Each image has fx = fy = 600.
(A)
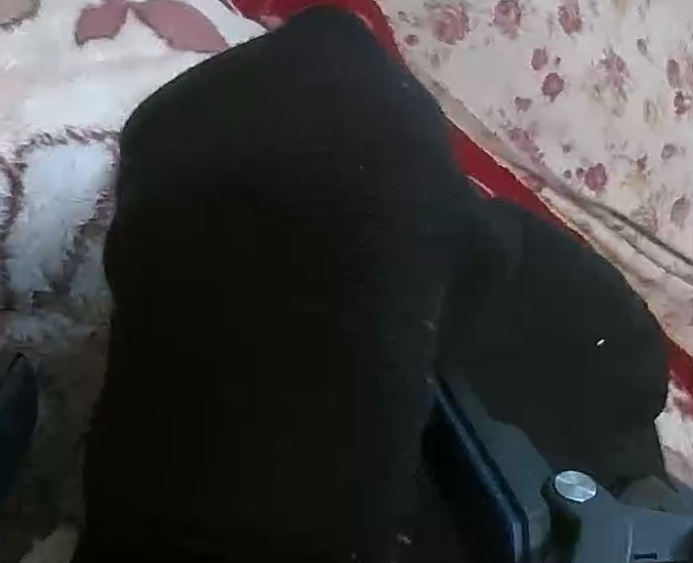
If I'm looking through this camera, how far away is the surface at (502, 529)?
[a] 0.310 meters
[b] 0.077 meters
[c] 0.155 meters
[b]

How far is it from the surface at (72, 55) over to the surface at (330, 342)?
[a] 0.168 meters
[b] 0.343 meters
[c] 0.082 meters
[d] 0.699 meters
[a]

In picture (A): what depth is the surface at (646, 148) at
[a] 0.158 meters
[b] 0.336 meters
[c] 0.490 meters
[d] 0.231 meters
[c]

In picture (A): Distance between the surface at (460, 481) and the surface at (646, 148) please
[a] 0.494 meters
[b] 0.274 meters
[a]

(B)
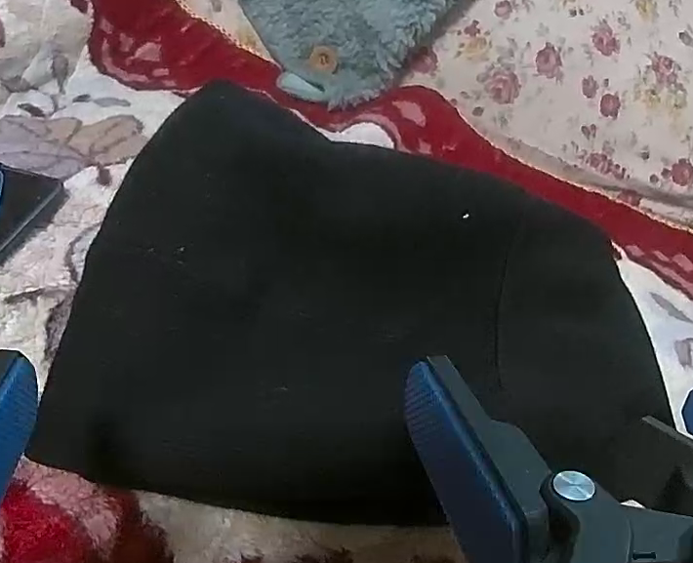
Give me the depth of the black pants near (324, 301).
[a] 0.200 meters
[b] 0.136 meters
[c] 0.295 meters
[a]

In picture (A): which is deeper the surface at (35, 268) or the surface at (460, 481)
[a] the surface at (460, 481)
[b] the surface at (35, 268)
[b]

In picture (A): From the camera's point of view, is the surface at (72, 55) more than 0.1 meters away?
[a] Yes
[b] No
[a]

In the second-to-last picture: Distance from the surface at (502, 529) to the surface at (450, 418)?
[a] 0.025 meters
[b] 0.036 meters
[a]

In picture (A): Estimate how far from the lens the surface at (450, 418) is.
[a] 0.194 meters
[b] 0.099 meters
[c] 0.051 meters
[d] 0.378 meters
[b]

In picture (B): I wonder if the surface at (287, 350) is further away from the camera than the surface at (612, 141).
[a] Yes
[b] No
[b]

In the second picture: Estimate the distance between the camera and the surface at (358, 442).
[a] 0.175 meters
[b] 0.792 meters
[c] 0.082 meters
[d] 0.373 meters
[a]

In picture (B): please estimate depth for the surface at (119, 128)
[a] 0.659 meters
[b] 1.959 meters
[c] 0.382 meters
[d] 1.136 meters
[c]

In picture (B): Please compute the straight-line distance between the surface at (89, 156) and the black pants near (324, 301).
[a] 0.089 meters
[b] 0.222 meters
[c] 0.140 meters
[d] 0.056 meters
[b]

